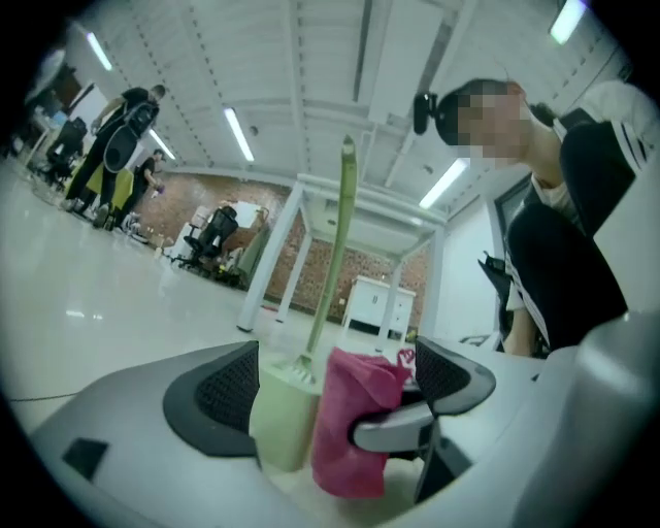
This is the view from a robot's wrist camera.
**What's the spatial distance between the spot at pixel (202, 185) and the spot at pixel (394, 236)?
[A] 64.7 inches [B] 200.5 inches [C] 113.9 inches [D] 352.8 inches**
B

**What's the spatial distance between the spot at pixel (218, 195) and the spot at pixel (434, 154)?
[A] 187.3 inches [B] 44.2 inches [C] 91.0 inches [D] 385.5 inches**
A

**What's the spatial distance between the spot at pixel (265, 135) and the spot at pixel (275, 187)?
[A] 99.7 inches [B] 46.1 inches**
B

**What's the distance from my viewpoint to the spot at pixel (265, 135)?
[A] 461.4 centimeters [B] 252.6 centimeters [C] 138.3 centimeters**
B

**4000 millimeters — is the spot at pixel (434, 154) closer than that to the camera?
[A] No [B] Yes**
B

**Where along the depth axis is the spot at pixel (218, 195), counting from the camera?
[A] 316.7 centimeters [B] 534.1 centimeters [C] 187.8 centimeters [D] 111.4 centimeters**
A

